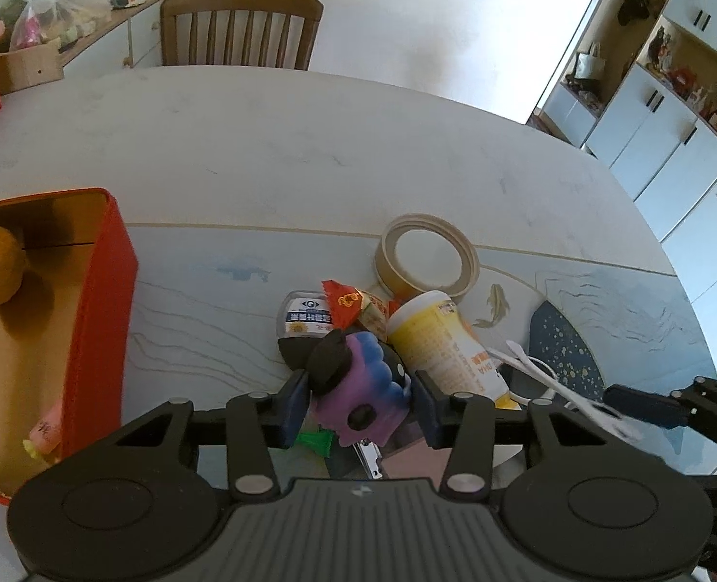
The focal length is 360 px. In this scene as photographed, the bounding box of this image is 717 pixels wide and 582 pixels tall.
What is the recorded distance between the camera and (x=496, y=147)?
422 mm

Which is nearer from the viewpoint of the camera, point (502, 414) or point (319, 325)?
point (502, 414)

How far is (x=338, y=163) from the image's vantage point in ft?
1.06

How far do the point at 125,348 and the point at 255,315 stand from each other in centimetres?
8.8

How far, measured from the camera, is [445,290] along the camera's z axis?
0.797 ft

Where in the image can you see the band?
[523,361]

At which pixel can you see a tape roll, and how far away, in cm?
(427, 260), 25.4 cm

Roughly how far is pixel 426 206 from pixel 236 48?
903 millimetres

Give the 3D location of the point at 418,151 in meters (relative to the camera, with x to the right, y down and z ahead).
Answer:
(0.065, -0.151, 0.367)

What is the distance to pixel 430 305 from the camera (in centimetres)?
20.1

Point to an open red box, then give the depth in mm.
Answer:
[98, 308], 150 mm

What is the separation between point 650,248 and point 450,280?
415 millimetres

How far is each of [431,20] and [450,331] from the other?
109.1cm

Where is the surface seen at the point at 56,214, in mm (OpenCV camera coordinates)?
(-203, -52, 174)

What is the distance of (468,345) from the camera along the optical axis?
7.53 inches

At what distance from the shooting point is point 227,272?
0.23 meters

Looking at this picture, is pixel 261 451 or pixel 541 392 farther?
pixel 541 392

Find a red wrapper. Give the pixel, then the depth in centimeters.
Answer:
[344,301], 21.6 centimeters

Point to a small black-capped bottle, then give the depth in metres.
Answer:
(301, 327), 0.207 metres

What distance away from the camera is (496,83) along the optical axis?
105.6 cm

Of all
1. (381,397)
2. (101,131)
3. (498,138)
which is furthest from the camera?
(498,138)

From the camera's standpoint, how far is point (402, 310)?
20.7 cm
